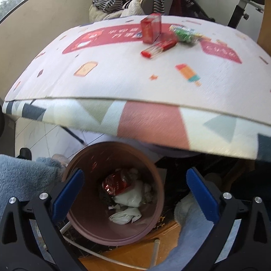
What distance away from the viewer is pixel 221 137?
123mm

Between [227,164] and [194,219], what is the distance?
1.514 ft

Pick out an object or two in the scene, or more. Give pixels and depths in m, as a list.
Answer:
- crumpled red foil wrapper (117, 183): 0.421 m
- brown wastebasket (114, 235): 0.249 m

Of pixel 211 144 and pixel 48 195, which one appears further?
pixel 211 144

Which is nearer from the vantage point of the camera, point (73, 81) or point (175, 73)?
point (175, 73)

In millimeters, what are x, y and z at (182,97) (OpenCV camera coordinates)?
(58, -48, 149)

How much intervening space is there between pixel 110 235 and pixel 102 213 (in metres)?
0.144

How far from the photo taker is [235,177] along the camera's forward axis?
0.489 metres

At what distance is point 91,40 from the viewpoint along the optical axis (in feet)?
0.970

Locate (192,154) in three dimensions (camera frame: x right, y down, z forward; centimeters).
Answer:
(20.6, 7.1, 43.2)

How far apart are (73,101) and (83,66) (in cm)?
9.7

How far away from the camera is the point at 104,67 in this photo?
20.4cm

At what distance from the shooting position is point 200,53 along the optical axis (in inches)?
7.39

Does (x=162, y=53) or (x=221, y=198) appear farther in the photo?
(x=162, y=53)

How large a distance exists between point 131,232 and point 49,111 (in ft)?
1.118

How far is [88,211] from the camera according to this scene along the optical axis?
1.089 feet

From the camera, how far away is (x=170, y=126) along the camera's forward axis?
0.462 ft

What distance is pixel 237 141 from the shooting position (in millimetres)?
117
